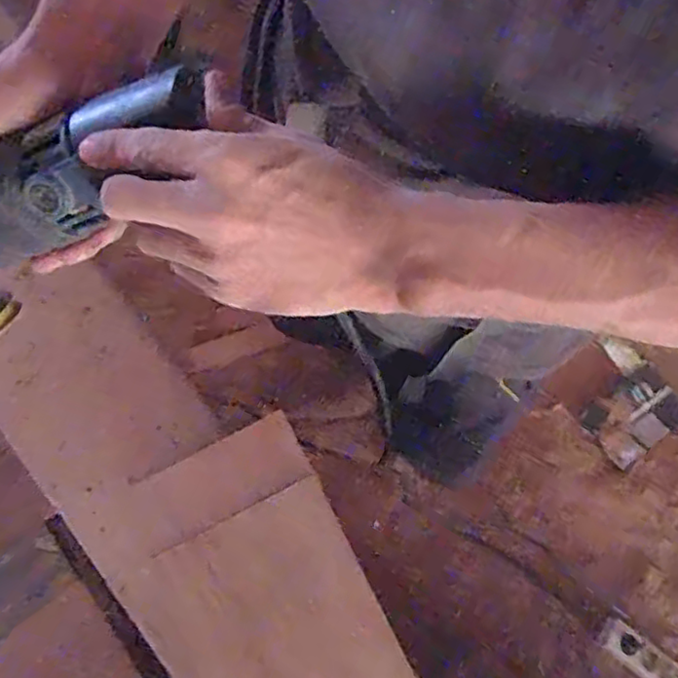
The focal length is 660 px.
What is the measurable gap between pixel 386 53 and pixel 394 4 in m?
0.023

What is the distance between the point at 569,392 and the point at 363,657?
24.0 cm

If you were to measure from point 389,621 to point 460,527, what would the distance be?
8.4 cm

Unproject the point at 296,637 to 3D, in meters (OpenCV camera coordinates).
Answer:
(-0.030, 0.213, 0.470)

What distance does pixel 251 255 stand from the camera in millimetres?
277

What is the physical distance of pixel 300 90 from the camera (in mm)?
315

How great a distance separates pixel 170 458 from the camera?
508 millimetres

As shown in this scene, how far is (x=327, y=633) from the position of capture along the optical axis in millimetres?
471

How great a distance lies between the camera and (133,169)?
28.3 centimetres

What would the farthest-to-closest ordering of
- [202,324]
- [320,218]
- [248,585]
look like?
[202,324]
[248,585]
[320,218]

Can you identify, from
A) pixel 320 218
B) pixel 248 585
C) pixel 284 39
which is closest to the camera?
pixel 320 218

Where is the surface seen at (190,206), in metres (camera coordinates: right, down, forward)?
(-0.061, -0.054, 0.270)

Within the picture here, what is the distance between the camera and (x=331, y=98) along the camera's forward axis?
1.029 ft

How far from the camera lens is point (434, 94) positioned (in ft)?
0.962

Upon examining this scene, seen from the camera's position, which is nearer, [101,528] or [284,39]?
[284,39]

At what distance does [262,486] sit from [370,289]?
249mm

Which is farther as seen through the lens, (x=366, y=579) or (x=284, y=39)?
(x=366, y=579)

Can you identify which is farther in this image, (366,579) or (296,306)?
(366,579)

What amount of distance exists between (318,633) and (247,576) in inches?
2.55

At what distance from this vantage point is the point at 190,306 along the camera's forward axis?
20.33 inches

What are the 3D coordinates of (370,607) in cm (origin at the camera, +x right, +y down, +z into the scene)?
(2.3, 19.4, 47.5)

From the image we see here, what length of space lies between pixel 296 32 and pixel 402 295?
0.138 m

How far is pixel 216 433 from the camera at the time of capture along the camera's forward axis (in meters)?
0.505
